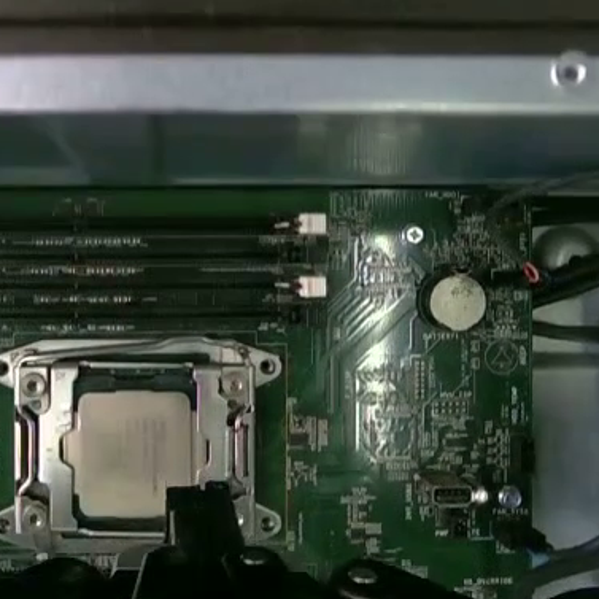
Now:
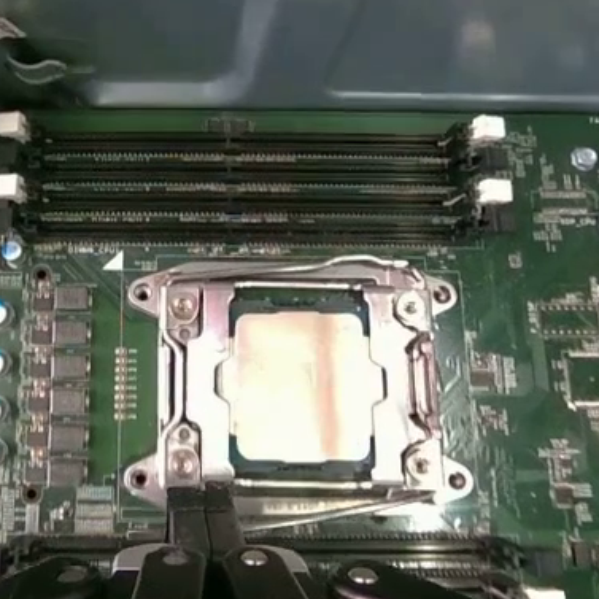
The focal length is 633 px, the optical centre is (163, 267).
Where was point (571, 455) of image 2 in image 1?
[367, 500]
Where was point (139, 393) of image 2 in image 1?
[0, 454]
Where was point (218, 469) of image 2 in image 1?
[63, 521]
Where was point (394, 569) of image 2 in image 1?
on the gripper
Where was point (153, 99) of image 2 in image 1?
[7, 181]
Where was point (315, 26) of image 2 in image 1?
[127, 160]
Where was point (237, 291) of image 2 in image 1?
[81, 370]
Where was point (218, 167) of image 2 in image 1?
[66, 254]
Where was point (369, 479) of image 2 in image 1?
hidden
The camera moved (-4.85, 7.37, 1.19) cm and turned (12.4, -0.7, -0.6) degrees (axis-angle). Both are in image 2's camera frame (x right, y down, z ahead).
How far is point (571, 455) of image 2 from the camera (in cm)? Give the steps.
Match in image 1: (367, 500)
Lens distortion: small
With the camera's turn undone = (367, 500) rotated by (-12.4, 0.7, 0.6) degrees = (396, 676)
Shift in y = 676 - 455 = 221 px
Pixels from centre = 676 - 267 = 409 px
Depth = (focal length · move down - pixels from centre · move ahead) / shift = (633 · 7.37 - 409 · 1.19) / 221 = (4665.21 - 486.71) / 221 = 4178.5 / 221 = 18.9 cm
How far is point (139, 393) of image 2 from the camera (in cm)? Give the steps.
Match in image 1: (0, 454)
Lens distortion: small
With the camera's turn undone = (0, 454) rotated by (-12.4, 0.7, 0.6) degrees = (-10, 613)
Shift in y = 613 - 393 = 220 px
Pixels from centre = 613 - 267 = 346 px
Depth = (focal length · move down - pixels from centre · move ahead) / shift = (633 · 7.37 - 346 · 1.19) / 220 = (4665.21 - 411.74) / 220 = 4253.47 / 220 = 19.3 cm
